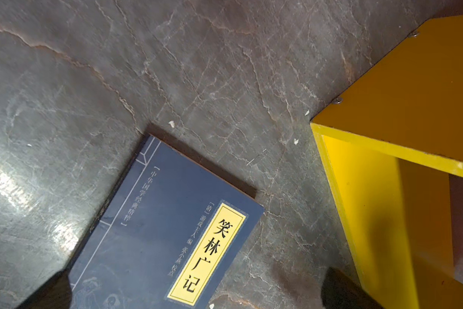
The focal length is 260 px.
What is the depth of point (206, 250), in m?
0.23
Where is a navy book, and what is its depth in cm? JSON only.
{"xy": [175, 225], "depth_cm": 21.3}
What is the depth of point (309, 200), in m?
0.29
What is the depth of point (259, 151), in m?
0.25
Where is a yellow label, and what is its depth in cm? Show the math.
Location: (223, 227)
Edge pixels: (179, 301), (234, 209)
Span in the image = √((234 - 179)² + (301 - 209)²) = 107 px
True span ≈ 9.2 cm
Depth = focal length · true span / span in the image = 260 · 9.2 / 107 = 22.4 cm
